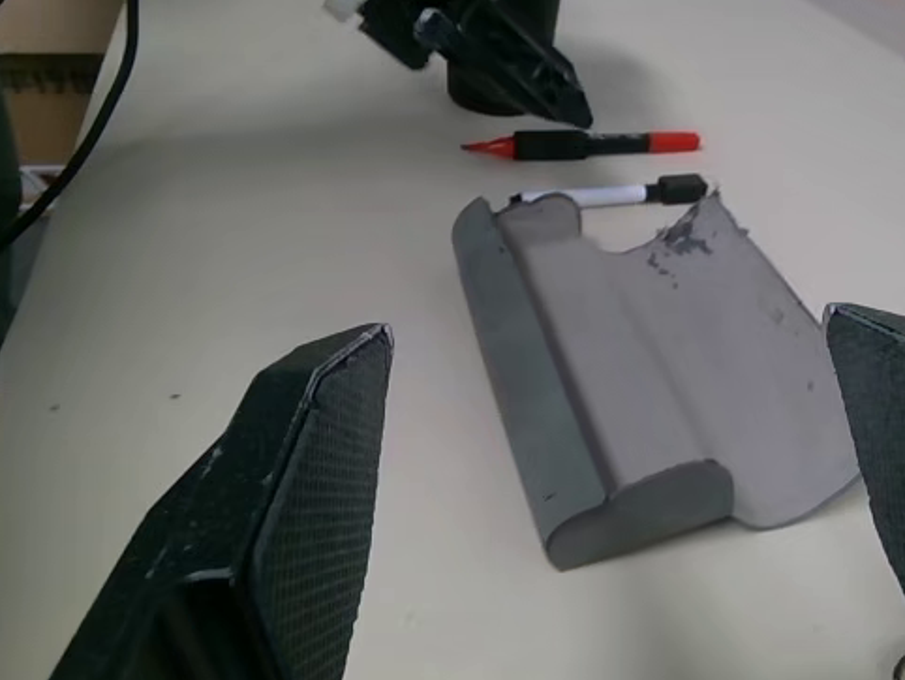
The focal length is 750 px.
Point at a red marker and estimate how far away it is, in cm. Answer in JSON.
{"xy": [530, 143], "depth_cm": 40.1}
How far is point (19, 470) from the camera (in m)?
0.22
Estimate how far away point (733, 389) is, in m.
0.27
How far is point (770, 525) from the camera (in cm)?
23.4
